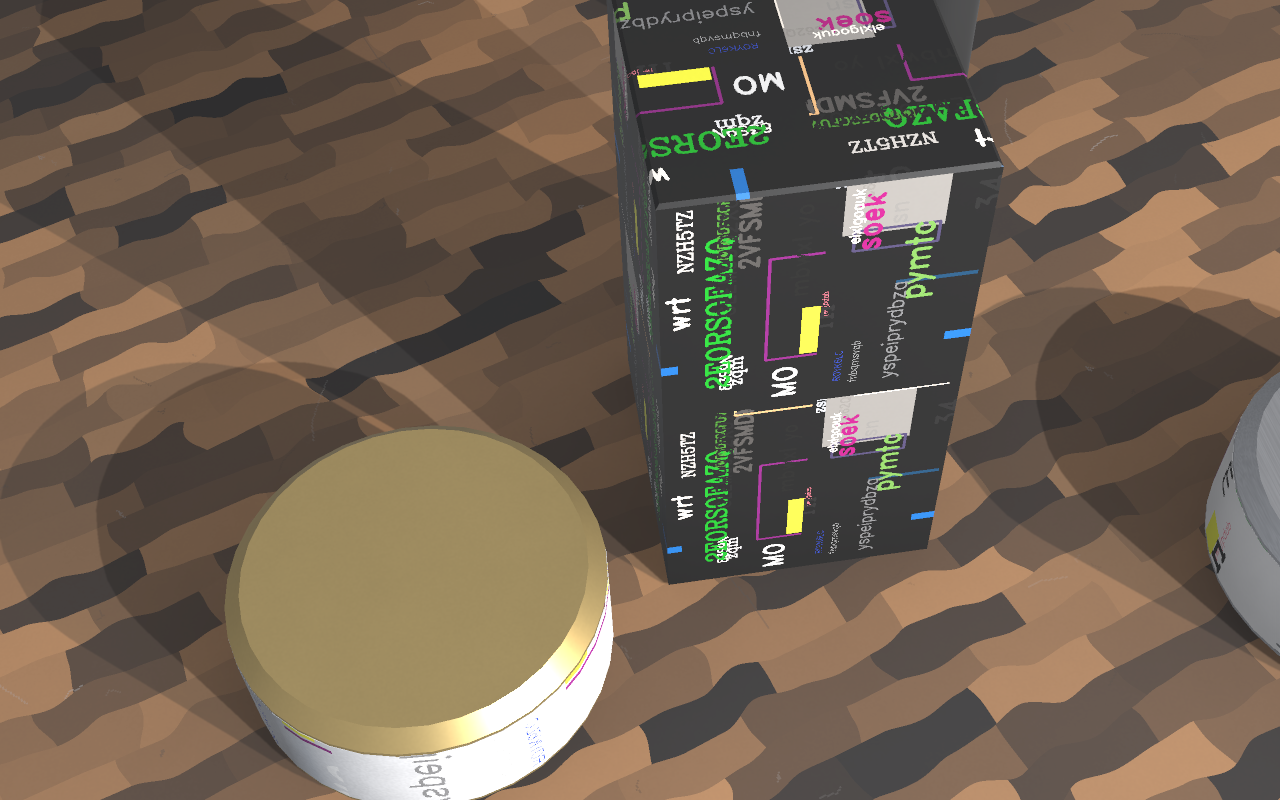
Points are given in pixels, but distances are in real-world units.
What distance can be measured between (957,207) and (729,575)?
12.5 centimetres

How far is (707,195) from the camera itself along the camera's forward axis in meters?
0.29

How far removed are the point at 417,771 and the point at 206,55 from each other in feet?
0.91

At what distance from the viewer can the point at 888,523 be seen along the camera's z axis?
0.38m

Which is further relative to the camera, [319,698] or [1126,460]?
[1126,460]

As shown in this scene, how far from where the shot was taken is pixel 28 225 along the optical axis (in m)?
0.47

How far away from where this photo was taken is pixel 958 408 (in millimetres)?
418

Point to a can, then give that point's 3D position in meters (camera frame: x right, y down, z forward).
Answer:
(422, 614), at (-0.047, 0.046, 0.344)

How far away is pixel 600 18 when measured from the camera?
0.52 m

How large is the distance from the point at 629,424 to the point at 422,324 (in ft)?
0.22

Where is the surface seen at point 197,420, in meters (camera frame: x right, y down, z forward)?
(-0.117, 0.005, 0.424)

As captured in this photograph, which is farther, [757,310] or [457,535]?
[457,535]

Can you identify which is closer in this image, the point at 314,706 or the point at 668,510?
the point at 314,706

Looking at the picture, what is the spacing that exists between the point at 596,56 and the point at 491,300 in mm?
107

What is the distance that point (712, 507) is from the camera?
0.36 metres

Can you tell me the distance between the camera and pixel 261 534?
0.36m

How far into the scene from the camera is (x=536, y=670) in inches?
13.19

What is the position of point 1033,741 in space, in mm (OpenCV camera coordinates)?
(89, 77, 359)
